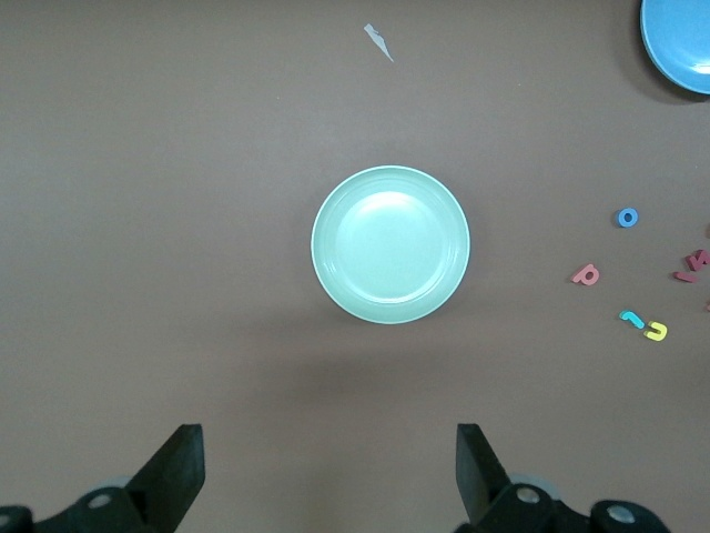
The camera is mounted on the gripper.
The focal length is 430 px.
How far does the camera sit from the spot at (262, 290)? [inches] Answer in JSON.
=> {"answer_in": 22.3}
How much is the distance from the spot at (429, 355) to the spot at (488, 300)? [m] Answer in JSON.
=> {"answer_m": 0.108}
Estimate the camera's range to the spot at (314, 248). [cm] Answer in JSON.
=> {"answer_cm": 53.3}
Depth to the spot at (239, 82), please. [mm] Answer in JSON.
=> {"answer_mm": 533}
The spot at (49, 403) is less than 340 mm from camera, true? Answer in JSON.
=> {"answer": false}
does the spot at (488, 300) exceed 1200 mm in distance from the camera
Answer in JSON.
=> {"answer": false}
